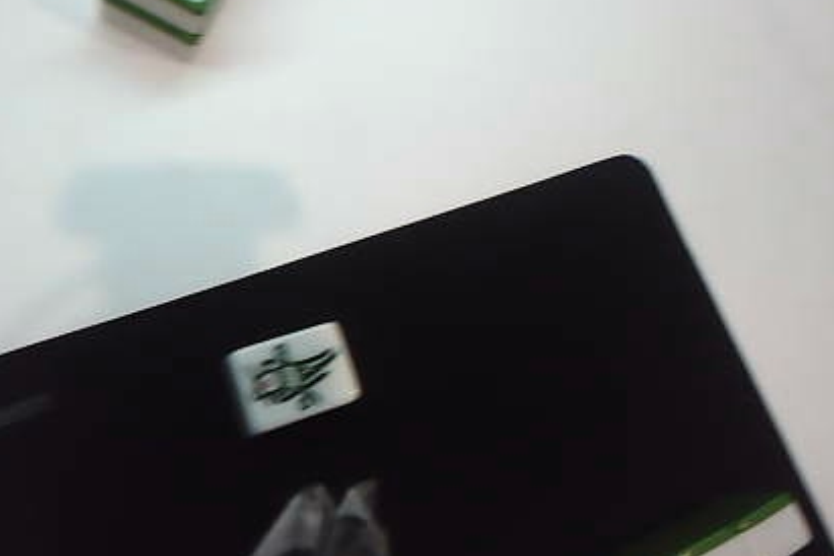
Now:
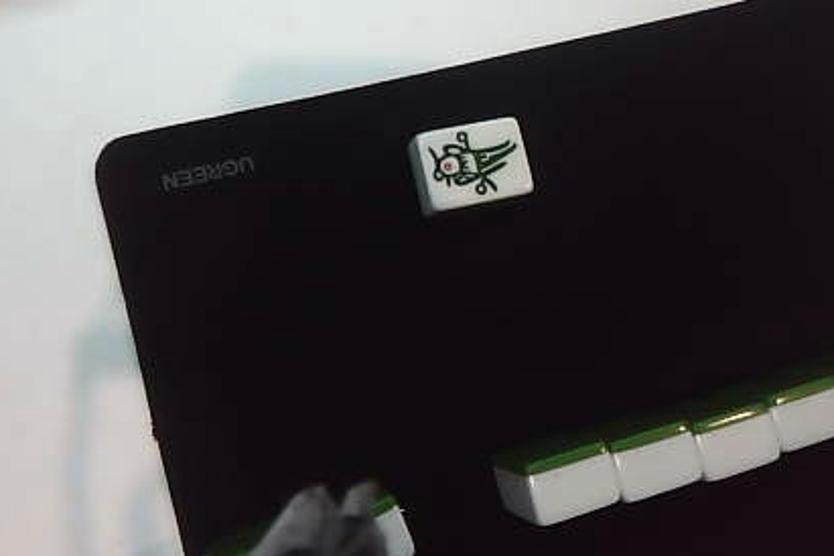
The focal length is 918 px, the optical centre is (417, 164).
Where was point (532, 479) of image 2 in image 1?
out of view
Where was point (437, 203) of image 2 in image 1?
[258, 424]
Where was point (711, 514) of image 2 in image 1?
out of view
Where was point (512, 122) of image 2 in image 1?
[332, 328]
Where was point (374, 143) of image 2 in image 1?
[186, 364]
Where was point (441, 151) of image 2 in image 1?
[259, 367]
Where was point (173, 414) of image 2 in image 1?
out of view
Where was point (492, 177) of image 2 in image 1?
[315, 389]
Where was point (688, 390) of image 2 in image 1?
out of view
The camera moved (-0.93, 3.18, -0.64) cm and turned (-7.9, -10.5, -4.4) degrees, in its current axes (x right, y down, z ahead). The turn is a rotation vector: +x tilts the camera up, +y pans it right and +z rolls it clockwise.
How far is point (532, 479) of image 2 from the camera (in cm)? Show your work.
Same point in image 1: out of view, so can't triangulate
Estimated depth ≈ 32.7 cm
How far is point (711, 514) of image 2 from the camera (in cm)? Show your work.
Same point in image 1: out of view, so can't triangulate
Estimated depth ≈ 38.3 cm
